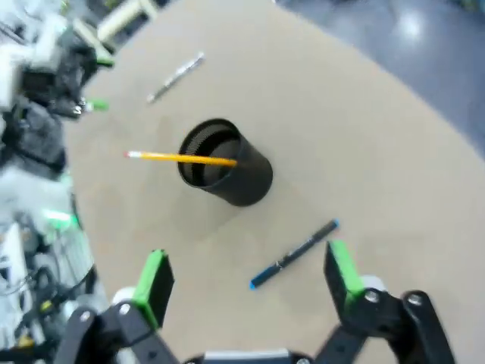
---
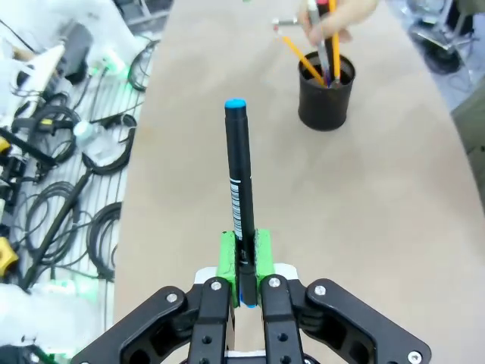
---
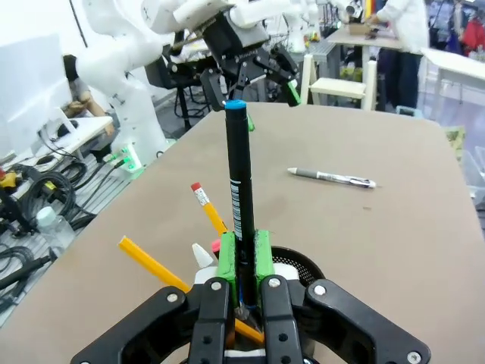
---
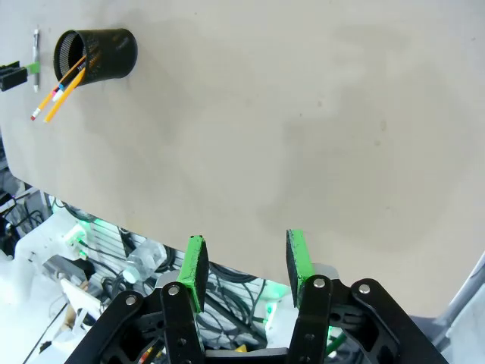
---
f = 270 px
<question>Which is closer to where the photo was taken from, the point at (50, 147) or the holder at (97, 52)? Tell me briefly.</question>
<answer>Closer: the holder at (97, 52)</answer>
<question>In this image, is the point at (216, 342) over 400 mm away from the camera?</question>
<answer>yes</answer>
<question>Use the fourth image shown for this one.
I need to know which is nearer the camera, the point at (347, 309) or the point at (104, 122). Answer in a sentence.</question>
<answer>The point at (347, 309) is closer to the camera.</answer>
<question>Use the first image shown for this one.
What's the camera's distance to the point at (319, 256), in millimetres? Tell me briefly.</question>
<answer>Estimated at 307 mm.</answer>
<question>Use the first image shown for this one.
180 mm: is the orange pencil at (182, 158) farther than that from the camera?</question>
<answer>yes</answer>
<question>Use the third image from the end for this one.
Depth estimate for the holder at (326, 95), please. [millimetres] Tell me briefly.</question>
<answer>Close to 346 mm.</answer>
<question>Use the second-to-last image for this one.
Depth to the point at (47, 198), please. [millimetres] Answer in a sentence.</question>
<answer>That's 691 mm.</answer>
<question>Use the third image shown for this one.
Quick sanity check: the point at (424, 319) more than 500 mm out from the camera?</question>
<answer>no</answer>
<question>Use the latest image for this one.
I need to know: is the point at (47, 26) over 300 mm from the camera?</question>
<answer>yes</answer>
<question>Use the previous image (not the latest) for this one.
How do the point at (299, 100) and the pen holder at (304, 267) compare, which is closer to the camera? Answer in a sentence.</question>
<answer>The pen holder at (304, 267) is closer.</answer>
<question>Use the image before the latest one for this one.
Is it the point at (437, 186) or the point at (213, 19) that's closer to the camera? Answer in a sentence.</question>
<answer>The point at (213, 19) is closest.</answer>
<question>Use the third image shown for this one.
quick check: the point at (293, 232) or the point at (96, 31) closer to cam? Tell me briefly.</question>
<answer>The point at (293, 232), I think.</answer>
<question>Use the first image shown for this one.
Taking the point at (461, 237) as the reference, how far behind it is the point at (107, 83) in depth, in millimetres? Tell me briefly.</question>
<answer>About 374 mm further away.</answer>
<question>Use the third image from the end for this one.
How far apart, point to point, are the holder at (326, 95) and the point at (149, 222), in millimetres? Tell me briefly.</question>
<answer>~316 mm</answer>
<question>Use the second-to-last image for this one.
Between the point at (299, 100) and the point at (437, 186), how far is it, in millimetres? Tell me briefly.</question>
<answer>Close to 265 mm.</answer>
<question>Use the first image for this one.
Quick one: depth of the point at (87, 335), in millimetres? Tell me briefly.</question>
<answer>Roughly 74 mm.</answer>
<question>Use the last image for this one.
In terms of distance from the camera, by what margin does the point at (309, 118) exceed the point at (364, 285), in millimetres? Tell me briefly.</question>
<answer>Roughly 219 mm farther from the camera.</answer>
